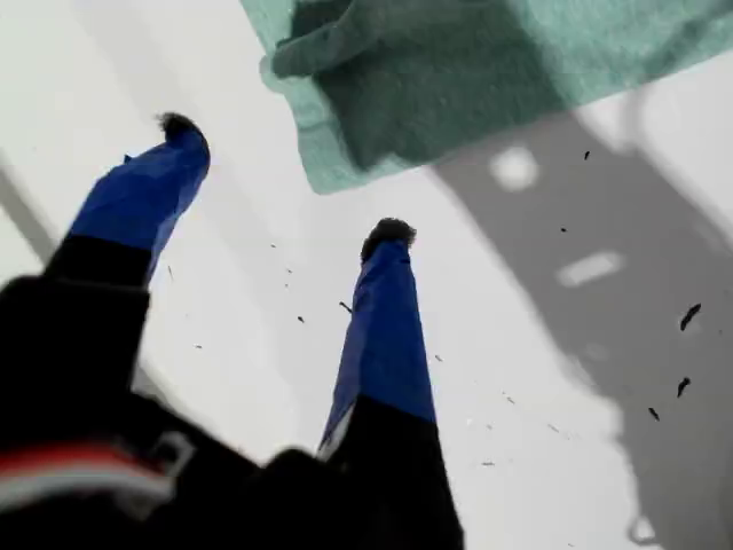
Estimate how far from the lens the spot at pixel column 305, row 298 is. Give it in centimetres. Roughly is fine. 26 cm.
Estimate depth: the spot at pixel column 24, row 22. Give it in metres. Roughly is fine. It's roughly 0.24 m from the lens.
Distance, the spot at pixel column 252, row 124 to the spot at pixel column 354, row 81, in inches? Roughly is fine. My estimate is 2 in.
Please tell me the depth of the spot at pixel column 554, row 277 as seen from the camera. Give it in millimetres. It's roughly 206 mm from the lens.
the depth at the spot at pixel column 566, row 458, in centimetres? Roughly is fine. About 25 cm from the camera.
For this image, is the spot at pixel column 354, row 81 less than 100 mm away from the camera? nope
